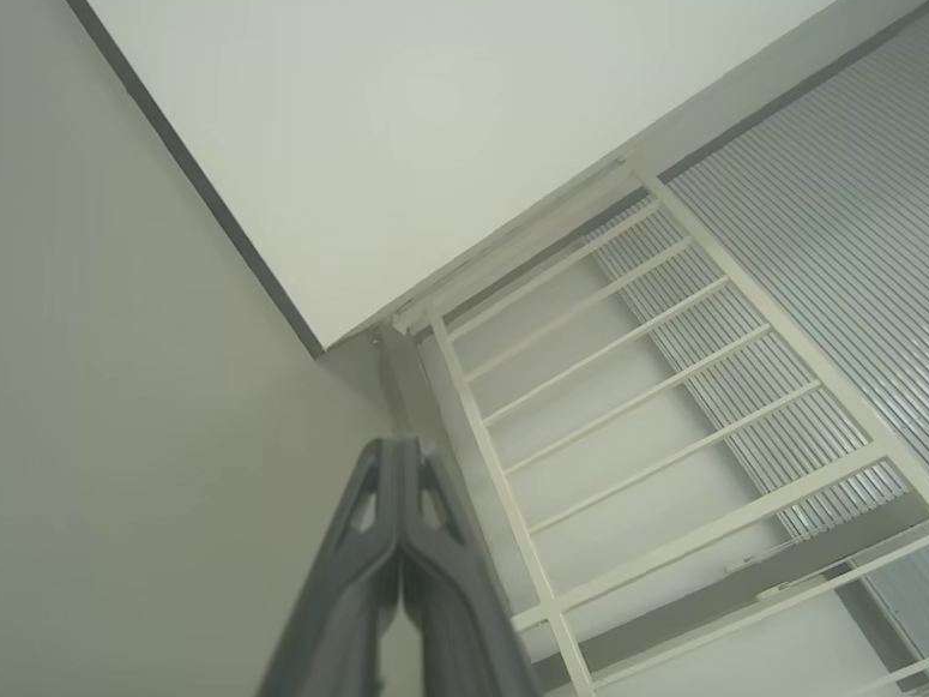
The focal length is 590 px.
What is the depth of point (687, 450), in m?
1.111
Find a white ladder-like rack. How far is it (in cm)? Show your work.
Pixel: (887, 449)
Opposite edges: (544, 623), (858, 390)
Span in pixels = sqrt((858 - 544)^2 + (623 - 390)^2) = 391 px
True span: about 68.1 cm
Depth = focal length * true span / span in pixels = 590 * 68.1 / 391 = 102.8 cm
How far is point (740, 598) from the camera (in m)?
1.019
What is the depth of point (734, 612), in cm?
102.3
